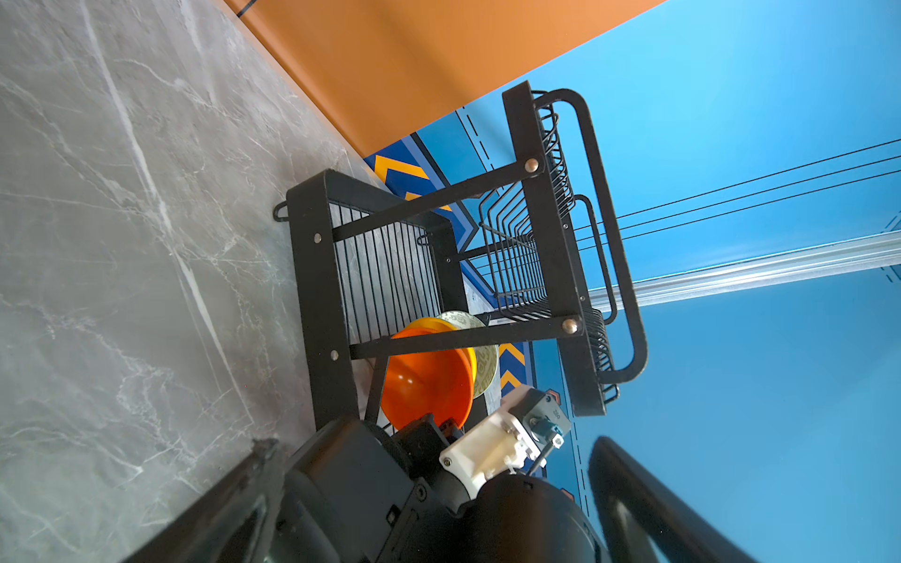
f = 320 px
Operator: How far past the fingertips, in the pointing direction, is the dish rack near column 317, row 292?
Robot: About 189 millimetres, forward only.
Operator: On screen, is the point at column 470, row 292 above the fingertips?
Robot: Yes.
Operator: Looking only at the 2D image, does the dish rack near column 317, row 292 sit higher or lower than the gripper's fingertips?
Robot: In the 2D image, the dish rack near column 317, row 292 appears higher than the gripper's fingertips.
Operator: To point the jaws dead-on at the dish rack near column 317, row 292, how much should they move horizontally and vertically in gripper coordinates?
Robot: Go 112 millimetres to the left and 54 millimetres down.
